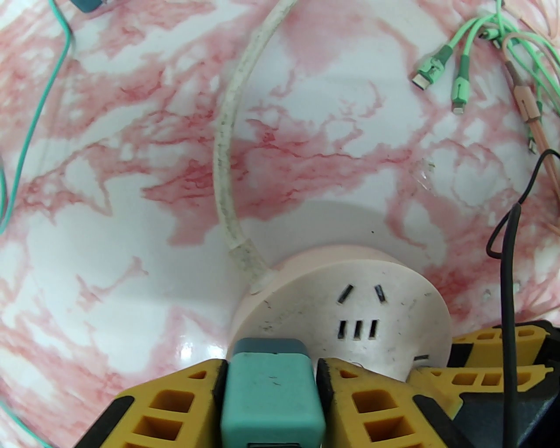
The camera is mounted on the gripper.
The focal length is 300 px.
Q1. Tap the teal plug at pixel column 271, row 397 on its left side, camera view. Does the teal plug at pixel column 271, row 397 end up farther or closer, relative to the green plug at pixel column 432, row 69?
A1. closer

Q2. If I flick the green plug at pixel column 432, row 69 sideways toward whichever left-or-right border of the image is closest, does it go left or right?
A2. right

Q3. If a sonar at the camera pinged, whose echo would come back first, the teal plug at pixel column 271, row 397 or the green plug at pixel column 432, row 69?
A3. the teal plug

